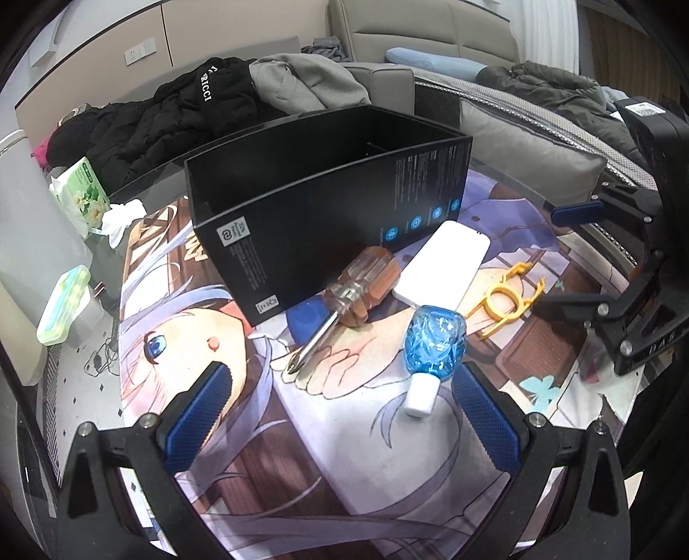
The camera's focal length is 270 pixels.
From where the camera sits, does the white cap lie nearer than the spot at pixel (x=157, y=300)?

Yes

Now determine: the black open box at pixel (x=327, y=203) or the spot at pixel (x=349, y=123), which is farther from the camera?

My answer is the spot at pixel (x=349, y=123).

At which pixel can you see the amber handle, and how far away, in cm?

(x=345, y=297), 12.9 centimetres

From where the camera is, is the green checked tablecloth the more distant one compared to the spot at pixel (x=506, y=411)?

There isn't a green checked tablecloth in this view.

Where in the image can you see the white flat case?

(x=444, y=263)

